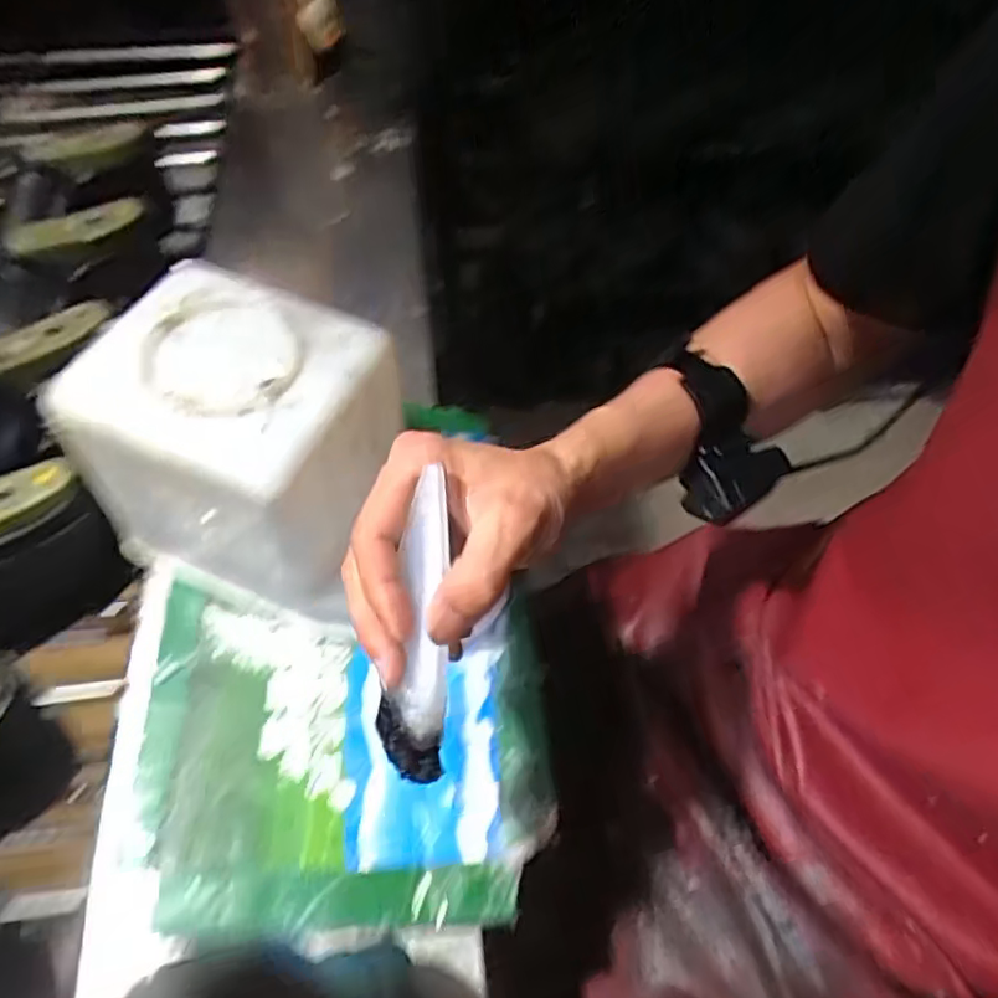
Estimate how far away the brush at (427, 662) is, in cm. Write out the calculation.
Edge pixels: (429, 463), (409, 781)
Actual span across the line of sight ≈ 14.5 cm
Span in the image = √((429 - 409)² + (781 - 463)²) = 319 px
Focal length ≈ 740 px
Distance from the camera = focal length · actual span / span in the image = 740 · 14.5 / 319 = 33.6 cm
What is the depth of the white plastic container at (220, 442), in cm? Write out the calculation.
Edge pixels: (46, 384), (372, 484)
Actual span across the line of sight ≈ 21.1 cm
Span in the image = √((372 - 46)² + (484 - 384)²) = 341 px
Distance from the camera = focal length · actual span / span in the image = 740 · 21.1 / 341 = 45.8 cm
